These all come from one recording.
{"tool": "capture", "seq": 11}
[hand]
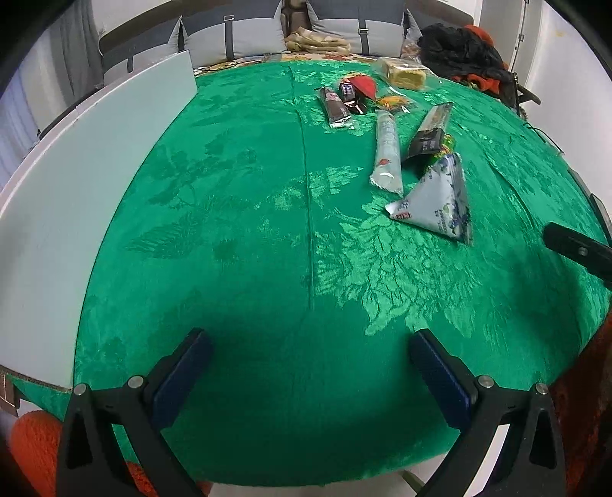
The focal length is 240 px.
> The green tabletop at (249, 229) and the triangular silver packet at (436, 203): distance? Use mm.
Roughly 122 mm in a straight line.
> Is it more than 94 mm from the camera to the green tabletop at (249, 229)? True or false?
True
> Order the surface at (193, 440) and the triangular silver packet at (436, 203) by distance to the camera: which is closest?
It's the surface at (193, 440).
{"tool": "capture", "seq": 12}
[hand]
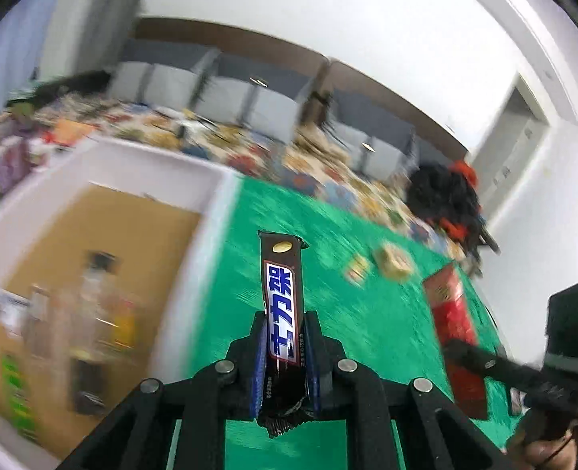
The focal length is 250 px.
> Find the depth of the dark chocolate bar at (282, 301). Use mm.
The depth is 118 mm.
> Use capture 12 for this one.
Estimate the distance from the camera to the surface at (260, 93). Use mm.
Roughly 1107 mm.
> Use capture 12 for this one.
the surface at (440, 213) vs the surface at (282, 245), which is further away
The farther one is the surface at (440, 213).
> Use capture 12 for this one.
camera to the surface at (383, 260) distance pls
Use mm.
It's about 530 mm away.
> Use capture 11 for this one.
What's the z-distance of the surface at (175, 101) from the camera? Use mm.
The surface at (175, 101) sits about 252 mm away.
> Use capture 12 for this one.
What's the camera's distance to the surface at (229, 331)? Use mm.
Somewhere near 295 mm.
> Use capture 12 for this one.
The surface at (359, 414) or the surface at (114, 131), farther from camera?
The surface at (114, 131) is more distant.
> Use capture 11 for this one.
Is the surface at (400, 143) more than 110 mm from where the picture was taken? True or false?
True
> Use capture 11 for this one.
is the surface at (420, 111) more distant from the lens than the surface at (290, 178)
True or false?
True
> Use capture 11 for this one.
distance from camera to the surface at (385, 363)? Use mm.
Roughly 106 mm.
